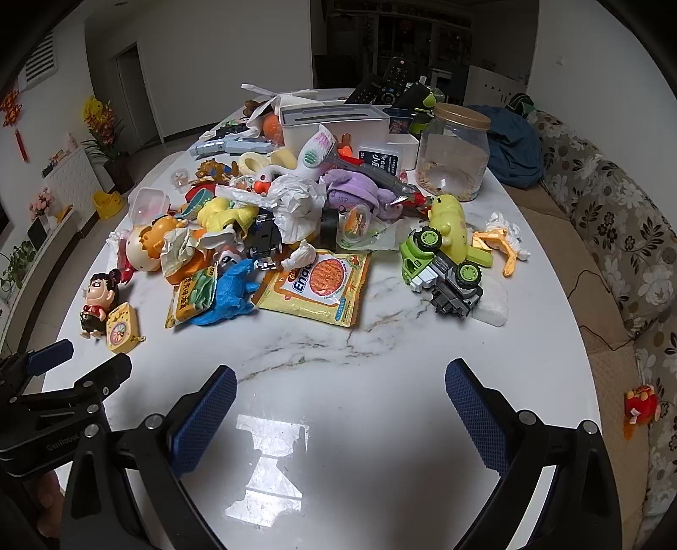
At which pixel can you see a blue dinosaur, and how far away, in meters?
[232, 292], 0.245 meters

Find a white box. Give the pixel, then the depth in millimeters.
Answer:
(334,120), 335 millimeters

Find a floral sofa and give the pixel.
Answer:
[613,237]

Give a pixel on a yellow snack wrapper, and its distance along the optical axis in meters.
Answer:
(315, 281), 0.264 meters

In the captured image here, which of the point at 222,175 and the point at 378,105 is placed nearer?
the point at 222,175

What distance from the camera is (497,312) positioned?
23.6cm

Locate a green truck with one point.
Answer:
(444, 270)

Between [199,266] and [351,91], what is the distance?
3.642 feet

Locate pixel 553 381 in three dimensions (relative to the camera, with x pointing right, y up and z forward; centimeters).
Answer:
(23.3, -9.6, 20.2)

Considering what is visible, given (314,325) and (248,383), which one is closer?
(248,383)

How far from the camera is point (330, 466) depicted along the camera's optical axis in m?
0.17

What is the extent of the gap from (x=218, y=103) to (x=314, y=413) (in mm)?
3859

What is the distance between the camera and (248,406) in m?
0.20

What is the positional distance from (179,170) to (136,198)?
0.12 meters

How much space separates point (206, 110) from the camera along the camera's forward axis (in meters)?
2.56

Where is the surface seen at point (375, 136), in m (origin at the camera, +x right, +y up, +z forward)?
(0.056, 0.257, 0.367)

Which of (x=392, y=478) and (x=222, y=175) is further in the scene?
(x=222, y=175)

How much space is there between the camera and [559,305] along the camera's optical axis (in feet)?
0.85

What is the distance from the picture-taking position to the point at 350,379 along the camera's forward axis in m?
0.22

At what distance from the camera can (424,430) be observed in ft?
0.62

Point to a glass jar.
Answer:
(455,154)

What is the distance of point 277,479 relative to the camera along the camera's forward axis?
16.7 cm

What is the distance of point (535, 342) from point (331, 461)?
24.8 cm
